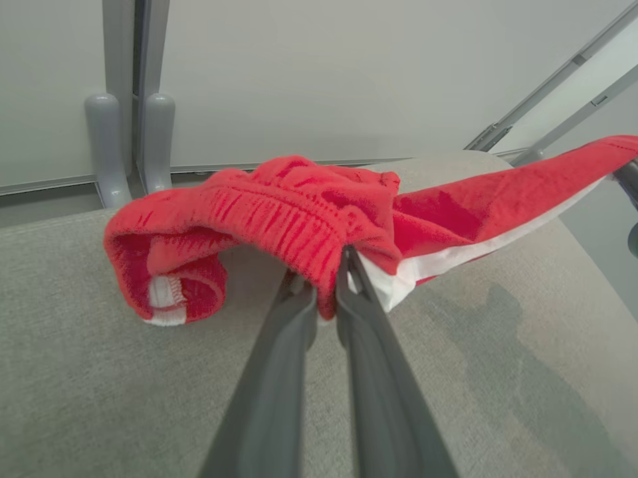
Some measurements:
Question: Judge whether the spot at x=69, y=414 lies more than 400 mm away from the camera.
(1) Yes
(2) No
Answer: 2

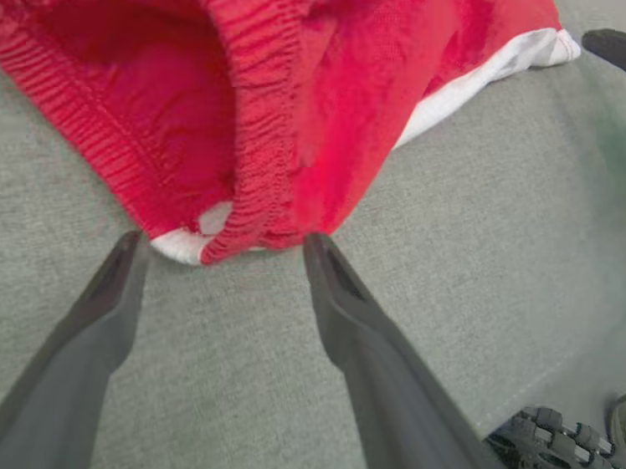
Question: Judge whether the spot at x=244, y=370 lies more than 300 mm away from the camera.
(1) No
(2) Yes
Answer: 1

